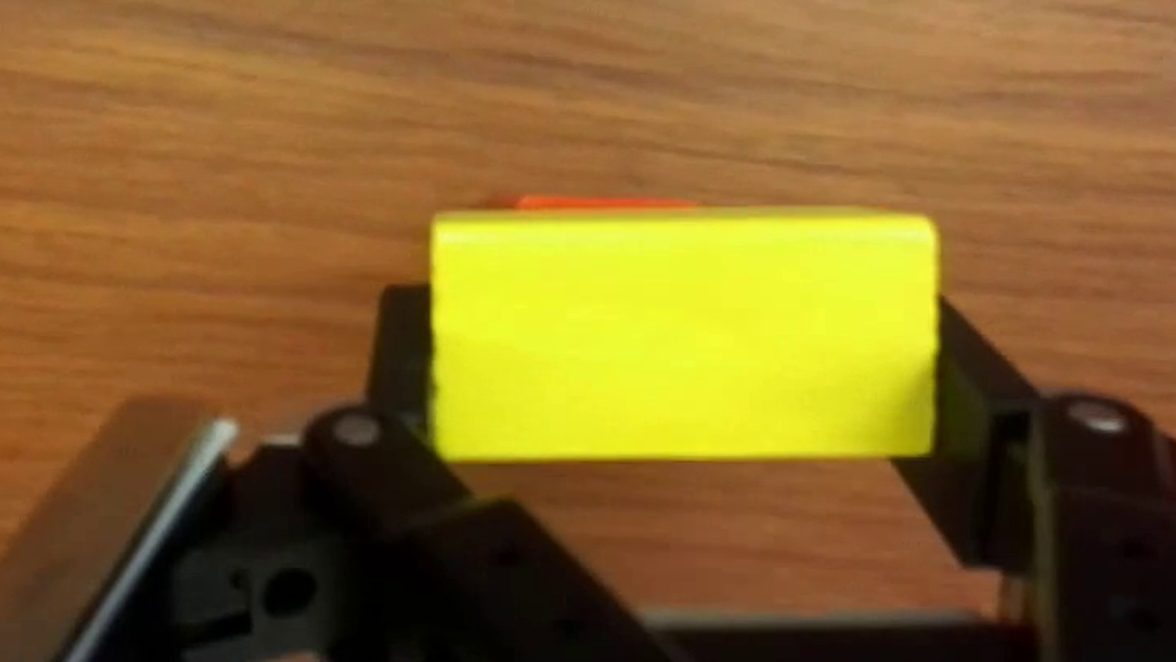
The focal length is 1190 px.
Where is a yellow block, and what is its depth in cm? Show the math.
Location: (683, 341)
Opposite edges: (432, 334), (939, 334)
Size in pixels = 939 - 432 = 507 px
Physical size ~ 6.1 cm
Depth = focal length * physical size / size in pixels = 1190 * 6.1 / 507 = 14.3 cm
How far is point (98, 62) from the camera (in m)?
0.20
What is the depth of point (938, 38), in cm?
21.5
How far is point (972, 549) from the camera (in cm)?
13.6
